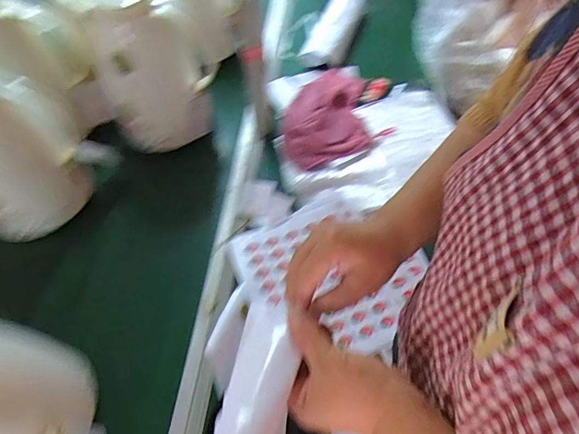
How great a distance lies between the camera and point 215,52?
2.762 feet

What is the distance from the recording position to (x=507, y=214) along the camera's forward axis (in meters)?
0.254

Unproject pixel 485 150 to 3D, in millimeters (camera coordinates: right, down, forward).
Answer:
(151, -52, 308)

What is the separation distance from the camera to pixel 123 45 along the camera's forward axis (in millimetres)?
651

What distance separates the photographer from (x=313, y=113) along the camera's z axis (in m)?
0.728

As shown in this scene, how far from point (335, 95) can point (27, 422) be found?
0.665 m

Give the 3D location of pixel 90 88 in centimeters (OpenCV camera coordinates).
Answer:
(-31.5, -20.2, 62.9)

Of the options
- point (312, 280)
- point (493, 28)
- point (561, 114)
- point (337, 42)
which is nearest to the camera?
point (561, 114)

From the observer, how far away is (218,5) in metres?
0.730

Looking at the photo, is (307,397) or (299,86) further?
(299,86)

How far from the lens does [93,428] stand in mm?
448

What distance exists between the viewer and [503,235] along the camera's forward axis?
251 millimetres

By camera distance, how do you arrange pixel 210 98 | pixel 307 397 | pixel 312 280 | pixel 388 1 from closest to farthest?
pixel 307 397 < pixel 312 280 < pixel 210 98 < pixel 388 1

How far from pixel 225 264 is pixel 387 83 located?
51.0 cm

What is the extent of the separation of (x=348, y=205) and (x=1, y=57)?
0.574 meters

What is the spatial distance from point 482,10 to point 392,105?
0.842 ft

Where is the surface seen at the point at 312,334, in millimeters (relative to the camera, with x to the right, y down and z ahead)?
(18, 95, 321)

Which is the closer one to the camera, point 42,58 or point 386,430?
point 386,430

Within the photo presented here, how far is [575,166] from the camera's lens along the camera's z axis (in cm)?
22.2

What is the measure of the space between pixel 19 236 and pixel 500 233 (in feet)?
2.143

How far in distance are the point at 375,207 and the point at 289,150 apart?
18.3cm

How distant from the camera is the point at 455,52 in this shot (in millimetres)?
781

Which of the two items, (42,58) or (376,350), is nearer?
(376,350)
